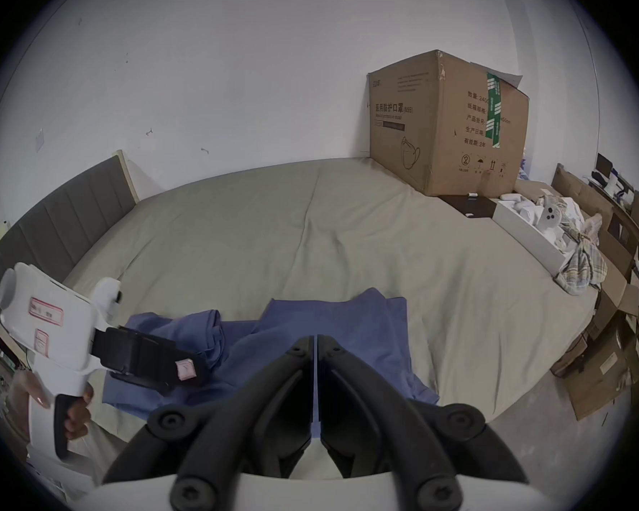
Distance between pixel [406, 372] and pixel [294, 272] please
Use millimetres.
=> 243
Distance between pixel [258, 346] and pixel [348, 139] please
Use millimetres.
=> 1121
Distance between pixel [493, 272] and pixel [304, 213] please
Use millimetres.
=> 469
